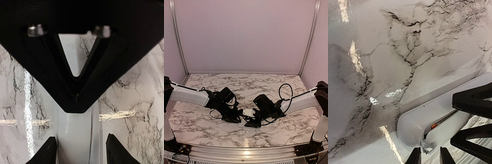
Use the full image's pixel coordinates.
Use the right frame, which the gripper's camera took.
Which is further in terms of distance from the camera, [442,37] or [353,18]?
[442,37]

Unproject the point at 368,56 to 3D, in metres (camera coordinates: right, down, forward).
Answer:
(-0.027, -0.016, 0.082)

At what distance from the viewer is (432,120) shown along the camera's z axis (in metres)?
0.10

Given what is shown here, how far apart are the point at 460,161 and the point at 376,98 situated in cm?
22.8

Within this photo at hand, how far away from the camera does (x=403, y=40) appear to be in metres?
0.09

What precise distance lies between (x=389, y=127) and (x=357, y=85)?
0.148ft

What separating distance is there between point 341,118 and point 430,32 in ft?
0.30

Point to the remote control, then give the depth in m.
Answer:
(419, 123), 0.100 m

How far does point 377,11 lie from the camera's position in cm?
7.4

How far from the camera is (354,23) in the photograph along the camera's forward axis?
71mm

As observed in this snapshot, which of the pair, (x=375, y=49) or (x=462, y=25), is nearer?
(x=375, y=49)

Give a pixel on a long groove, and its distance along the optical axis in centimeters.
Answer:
[446, 115], 10.8 centimeters

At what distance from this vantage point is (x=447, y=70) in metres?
0.12

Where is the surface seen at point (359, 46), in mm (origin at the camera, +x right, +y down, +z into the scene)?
(-32, -22, 77)

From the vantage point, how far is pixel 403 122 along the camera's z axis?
0.329 ft

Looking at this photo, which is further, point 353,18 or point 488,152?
point 488,152

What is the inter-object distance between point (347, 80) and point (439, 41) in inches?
3.06

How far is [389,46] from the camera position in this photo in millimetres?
86

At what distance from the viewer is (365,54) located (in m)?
0.08
